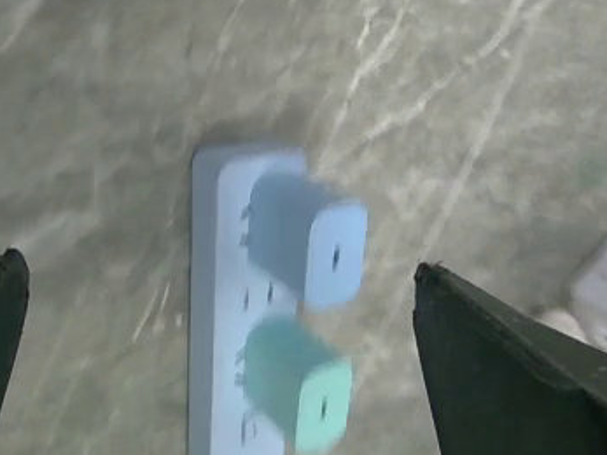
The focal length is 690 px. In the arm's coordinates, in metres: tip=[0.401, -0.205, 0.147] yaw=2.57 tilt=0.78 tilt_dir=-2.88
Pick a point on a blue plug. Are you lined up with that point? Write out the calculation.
Blue plug: at (312, 244)
Where the gripper would land if lowered straight down: (33, 140)
Gap right in the image ~ 0.078 m
Gap up in the image ~ -0.034 m
Image right, in the arm's axes = (cos(yaw), sin(yaw)) = (cos(2.57), sin(2.57)) = (-0.841, 0.541)
Image up, in the arm's axes = (-sin(yaw), cos(yaw)) = (-0.541, -0.841)
Move = gap right * image right + gap up * image up = 0.078 * (-0.841, 0.541) + (-0.034) * (-0.541, -0.841) = (-0.047, 0.071) m
New position = tip + move = (0.401, -0.205) + (-0.047, 0.071) = (0.354, -0.134) m
Length of the move = sqrt((-0.047)**2 + 0.071**2) = 0.085 m
Lined up (within 0.02 m)? 0.085 >= 0.02, so no
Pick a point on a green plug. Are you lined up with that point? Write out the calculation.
Green plug: at (303, 394)
Where the gripper would land if lowered straight down: (33, 140)
Gap right in the image ~ 0.079 m
Gap up in the image ~ -0.101 m
Image right, in the arm's axes = (cos(yaw), sin(yaw)) = (cos(2.57), sin(2.57)) = (-0.841, 0.541)
Image up, in the arm's axes = (-sin(yaw), cos(yaw)) = (-0.541, -0.841)
Move = gap right * image right + gap up * image up = 0.079 * (-0.841, 0.541) + (-0.101) * (-0.541, -0.841) = (-0.012, 0.128) m
New position = tip + move = (0.401, -0.205) + (-0.012, 0.128) = (0.389, -0.077) m
Length of the move = sqrt((-0.012)**2 + 0.128**2) = 0.129 m
Lined up (within 0.02 m)? 0.129 >= 0.02, so no
